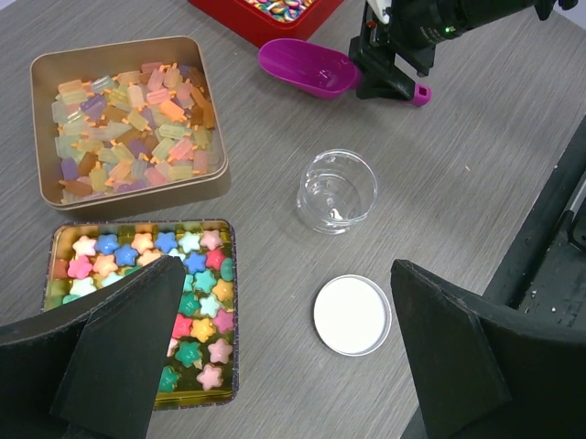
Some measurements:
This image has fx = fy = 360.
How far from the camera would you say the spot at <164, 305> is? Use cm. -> About 12.9 cm.
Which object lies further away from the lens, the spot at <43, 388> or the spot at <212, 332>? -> The spot at <212, 332>.
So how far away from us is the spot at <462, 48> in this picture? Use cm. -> About 52.9 cm.
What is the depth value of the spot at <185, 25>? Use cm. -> About 48.6 cm.
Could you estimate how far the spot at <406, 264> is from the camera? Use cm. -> About 13.4 cm.
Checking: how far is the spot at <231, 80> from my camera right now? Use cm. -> About 46.8 cm.
